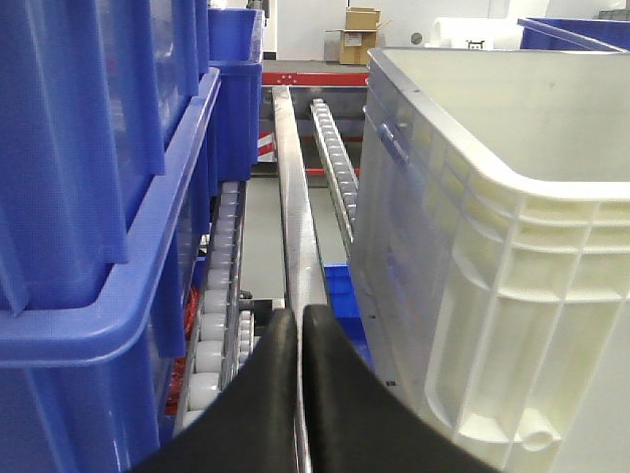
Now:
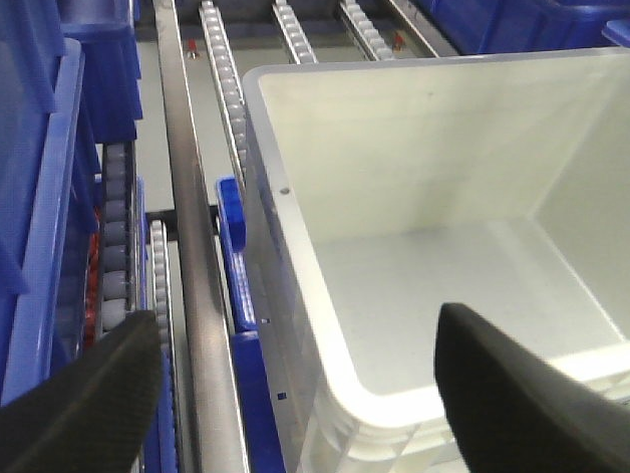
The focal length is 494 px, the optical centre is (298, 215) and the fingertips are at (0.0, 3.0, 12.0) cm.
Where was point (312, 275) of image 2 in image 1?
[451, 124]
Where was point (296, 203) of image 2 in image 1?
[427, 96]
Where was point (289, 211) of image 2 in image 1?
[421, 99]
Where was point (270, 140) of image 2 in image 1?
[398, 72]
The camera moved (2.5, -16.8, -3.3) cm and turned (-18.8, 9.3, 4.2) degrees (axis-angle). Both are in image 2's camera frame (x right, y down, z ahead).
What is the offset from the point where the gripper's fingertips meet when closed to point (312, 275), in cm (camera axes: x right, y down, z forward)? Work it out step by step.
Same point in image 1: (451, 124)
Lens distortion: small
With the camera's turn undone = (451, 124) rotated by (18.8, -9.3, -4.2) degrees = (366, -64)
Disparity in y = -64 − 275 = -339 px
Pixels from centre = -64 − 215 = -279 px
Depth = (focal length × move down − pixels from centre × move ahead) / disparity = (494 × (-16.8) − (-279) × (-3.3)) / (-339) = (-8299.2 − 920.7) / (-339) = -9219.9 / (-339) = 27.2 cm
Right of the camera = (x − centre x) × depth / focal length = (312 − 298) × 27.2 / 494 = 0.8 cm
Down from the camera = (y − centre y) × depth / focal length = (275 − 215) × 27.2 / 494 = 3.3 cm
Offset = (right, down, depth) − fingertips = (0.8, 3.3, 27.2) − (0.0, 3.0, 12.0) = (0.8, 0.3, 15.2) cm
Between the fingers? no
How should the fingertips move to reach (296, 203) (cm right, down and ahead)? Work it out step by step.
Same point in image 1: (427, 96)
Lens distortion: small
With the camera's turn undone = (427, 96) rotated by (18.8, -9.3, -4.2) degrees = (340, -99)
Disparity in y = -99 − 203 = -302 px
Pixels from centre = -99 − 215 = -314 px
Depth = (focal length × move down − pixels from centre × move ahead) / disparity = (494 × (-16.8) − (-314) × (-3.3)) / (-302) = (-8299.2 − 1036.2) / (-302) = -9335.4 / (-302) = 30.9 cm
Right of the camera = (x − centre x) × depth / focal length = (296 − 298) × 30.9 / 494 = -0.1 cm
Down from the camera = (y − centre y) × depth / focal length = (203 − 215) × 30.9 / 494 = -0.8 cm
Offset = (right, down, depth) − fingertips = (-0.1, -0.8, 30.9) − (0.0, 3.0, 12.0) = (-0.1, -3.8, 18.9) cm
Between the fingers? no
